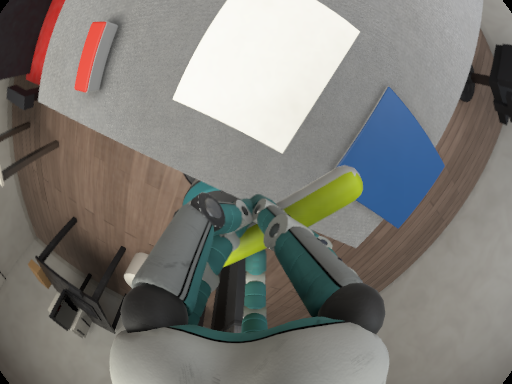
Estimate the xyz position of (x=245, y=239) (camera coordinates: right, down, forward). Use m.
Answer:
(-0.008, 0.035, 0.137)

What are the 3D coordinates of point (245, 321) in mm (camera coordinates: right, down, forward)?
(-8, 95, 115)

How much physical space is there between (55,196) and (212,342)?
8.854 feet

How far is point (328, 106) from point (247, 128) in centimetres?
18.8

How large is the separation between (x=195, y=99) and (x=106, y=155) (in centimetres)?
131.9

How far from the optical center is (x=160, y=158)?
0.422 m

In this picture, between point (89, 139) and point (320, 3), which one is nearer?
point (320, 3)

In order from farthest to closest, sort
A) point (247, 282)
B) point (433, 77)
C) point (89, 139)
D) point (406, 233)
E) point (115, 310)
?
point (115, 310) > point (406, 233) > point (89, 139) > point (433, 77) > point (247, 282)

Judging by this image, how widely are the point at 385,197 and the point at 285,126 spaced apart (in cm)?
37.2

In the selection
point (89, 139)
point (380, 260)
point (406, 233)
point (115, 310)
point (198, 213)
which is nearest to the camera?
point (198, 213)

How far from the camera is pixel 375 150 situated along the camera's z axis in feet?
1.321

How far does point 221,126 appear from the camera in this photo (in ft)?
1.281

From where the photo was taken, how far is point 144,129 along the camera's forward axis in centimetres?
38.3

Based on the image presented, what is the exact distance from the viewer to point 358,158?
41.4 centimetres

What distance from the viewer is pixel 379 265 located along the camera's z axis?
6.186 ft

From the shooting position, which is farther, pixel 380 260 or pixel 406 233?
pixel 380 260

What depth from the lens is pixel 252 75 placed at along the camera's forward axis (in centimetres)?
33.4

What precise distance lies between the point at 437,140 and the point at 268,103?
0.559 m

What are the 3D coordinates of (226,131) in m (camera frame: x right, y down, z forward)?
(-0.065, -0.133, 0.396)

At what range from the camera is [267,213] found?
102 mm

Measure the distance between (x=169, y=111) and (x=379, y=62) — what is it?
1.663 feet

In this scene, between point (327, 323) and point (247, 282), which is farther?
point (247, 282)

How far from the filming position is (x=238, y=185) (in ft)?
1.523
